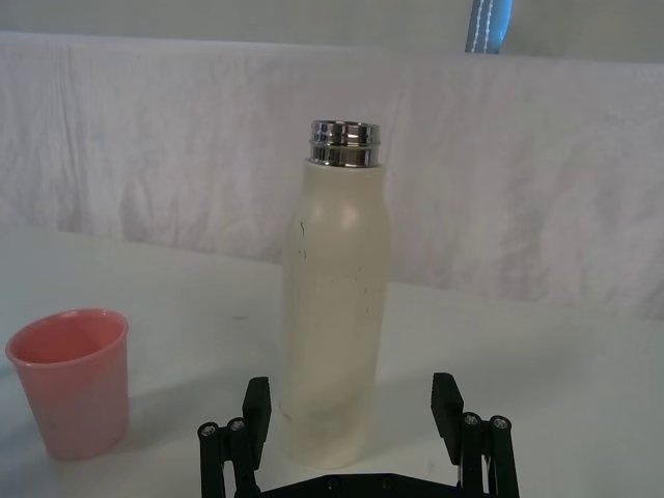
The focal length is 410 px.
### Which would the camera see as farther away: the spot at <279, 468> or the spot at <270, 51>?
The spot at <270, 51>

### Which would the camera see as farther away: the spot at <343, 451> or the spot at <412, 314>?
The spot at <412, 314>

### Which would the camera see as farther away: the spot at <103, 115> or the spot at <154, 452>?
The spot at <103, 115>

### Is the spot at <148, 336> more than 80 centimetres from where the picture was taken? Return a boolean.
False

